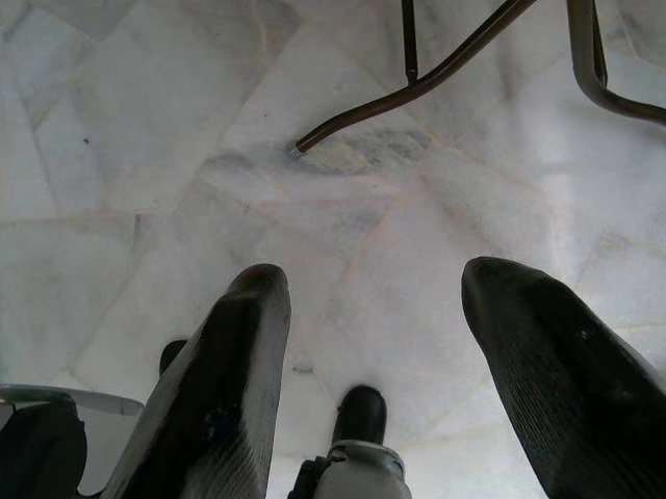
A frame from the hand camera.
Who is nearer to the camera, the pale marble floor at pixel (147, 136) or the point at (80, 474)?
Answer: the point at (80, 474)
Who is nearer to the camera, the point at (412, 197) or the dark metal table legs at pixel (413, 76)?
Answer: the dark metal table legs at pixel (413, 76)
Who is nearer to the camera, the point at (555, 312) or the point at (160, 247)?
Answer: the point at (555, 312)
